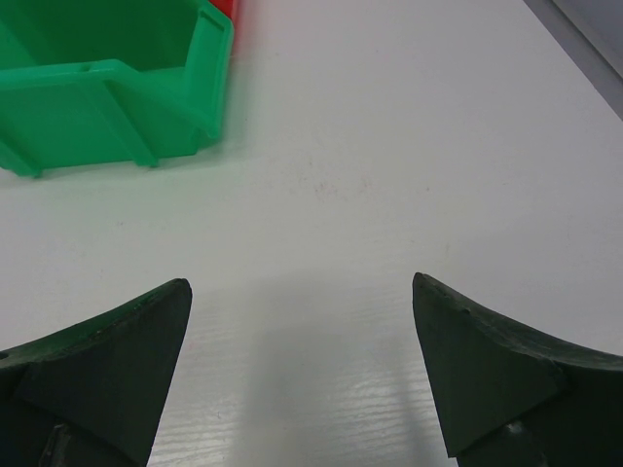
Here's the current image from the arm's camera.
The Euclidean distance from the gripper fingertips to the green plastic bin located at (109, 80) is 6.4 inches.
